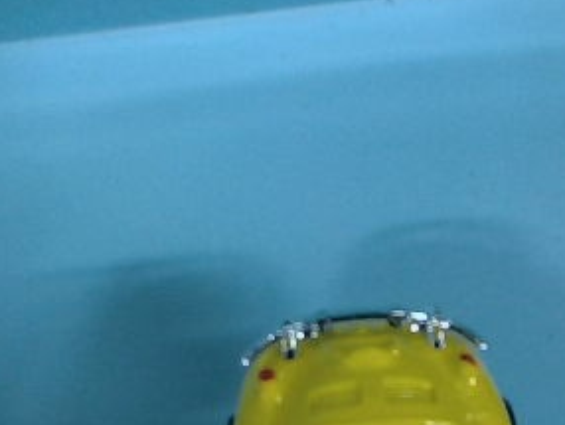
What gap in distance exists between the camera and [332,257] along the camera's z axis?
0.213 m

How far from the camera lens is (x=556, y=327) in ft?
0.705

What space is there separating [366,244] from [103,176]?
0.207 feet

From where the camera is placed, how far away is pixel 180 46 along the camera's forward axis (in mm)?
211

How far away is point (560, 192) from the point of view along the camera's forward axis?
0.698ft

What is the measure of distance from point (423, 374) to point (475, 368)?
0.010 m

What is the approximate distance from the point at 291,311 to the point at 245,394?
6.6cm

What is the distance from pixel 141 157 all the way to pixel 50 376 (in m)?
0.056

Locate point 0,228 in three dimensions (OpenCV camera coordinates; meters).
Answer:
(-0.065, 0.004, 0.213)

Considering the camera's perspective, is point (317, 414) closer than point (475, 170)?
Yes

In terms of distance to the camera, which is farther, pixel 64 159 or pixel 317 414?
pixel 64 159

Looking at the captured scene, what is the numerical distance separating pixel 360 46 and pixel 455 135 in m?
0.030

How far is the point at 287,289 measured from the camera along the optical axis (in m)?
0.214

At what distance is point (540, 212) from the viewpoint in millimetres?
213

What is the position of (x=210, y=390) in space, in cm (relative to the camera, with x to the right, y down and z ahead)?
(-1.7, 4.2, 21.5)

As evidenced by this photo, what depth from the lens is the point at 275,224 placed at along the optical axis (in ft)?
0.699

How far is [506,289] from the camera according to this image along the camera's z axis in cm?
21.4

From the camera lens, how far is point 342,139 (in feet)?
0.696

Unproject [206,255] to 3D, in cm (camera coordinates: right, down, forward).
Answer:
(-1.8, 1.0, 21.3)

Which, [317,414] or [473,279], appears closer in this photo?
[317,414]

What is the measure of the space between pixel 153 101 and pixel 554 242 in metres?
0.100
